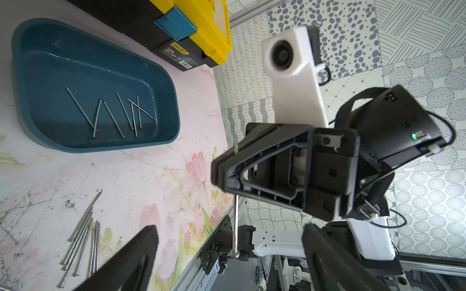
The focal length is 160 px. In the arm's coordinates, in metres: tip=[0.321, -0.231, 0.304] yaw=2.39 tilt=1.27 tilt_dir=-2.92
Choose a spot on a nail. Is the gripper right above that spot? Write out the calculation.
Nail: at (122, 136)
Going straight down, the gripper lands at: (44, 229)
Error right in the picture ≈ 0.055 m
Error up in the picture ≈ 0.154 m
Picture right, in the arm's axes = (cos(yaw), sin(yaw)) = (cos(2.39), sin(2.39)) = (-0.731, 0.683)
Picture up, in the arm's axes = (-sin(yaw), cos(yaw)) = (-0.683, -0.731)
Move = error right * picture right + error up * picture up = 0.055 * (-0.731, 0.683) + 0.154 * (-0.683, -0.731) = (-0.145, -0.075) m
Goal = tip + move = (0.321, -0.231) + (-0.145, -0.075) = (0.176, -0.306) m
Distance to move = sqrt((-0.145)^2 + (-0.075)^2) = 0.163 m
Lined up (within 0.02 m)? 0.163 >= 0.02, so no
